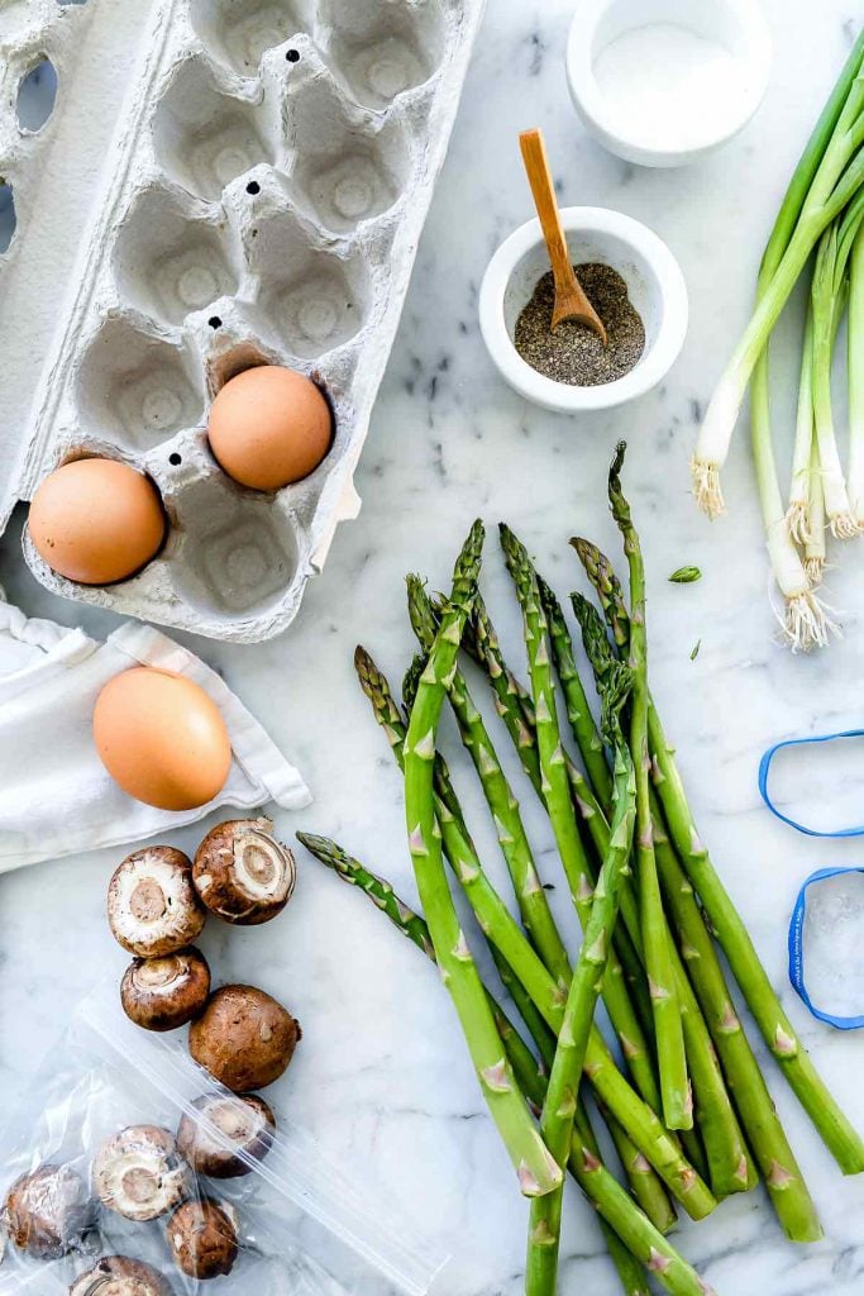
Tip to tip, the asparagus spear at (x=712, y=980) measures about 26 cm.
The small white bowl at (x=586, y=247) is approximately 7 cm in width.
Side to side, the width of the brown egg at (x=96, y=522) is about 4 cm.
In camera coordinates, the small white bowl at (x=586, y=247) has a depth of 66 cm.
